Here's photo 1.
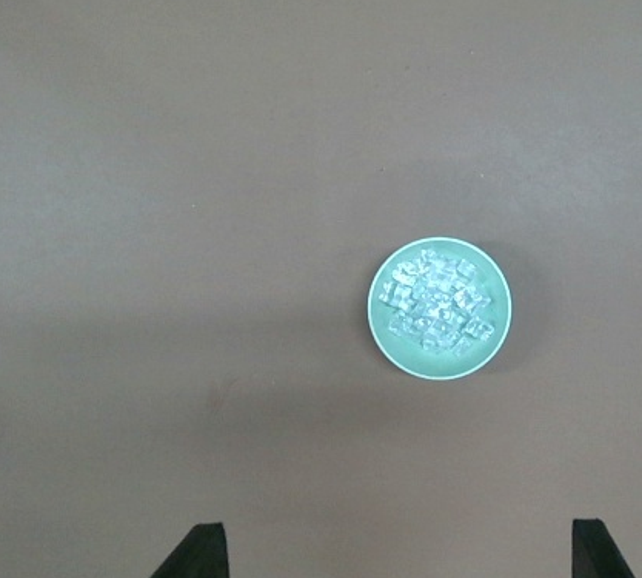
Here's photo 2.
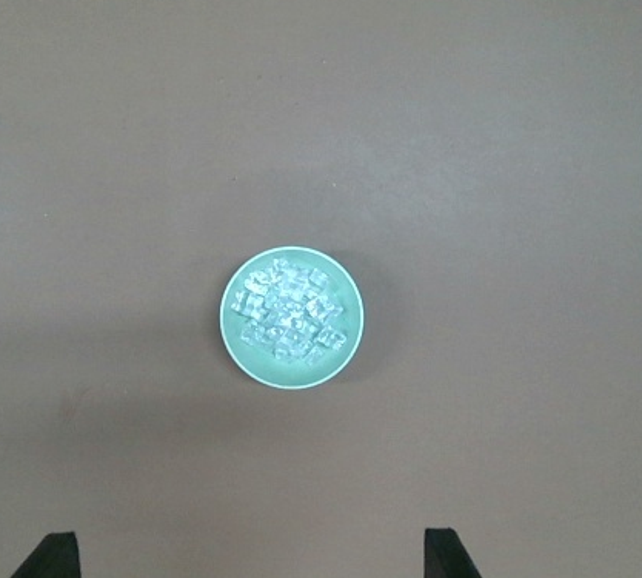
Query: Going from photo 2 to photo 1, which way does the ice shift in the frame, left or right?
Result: Right.
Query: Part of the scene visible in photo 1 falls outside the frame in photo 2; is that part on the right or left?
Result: Left.
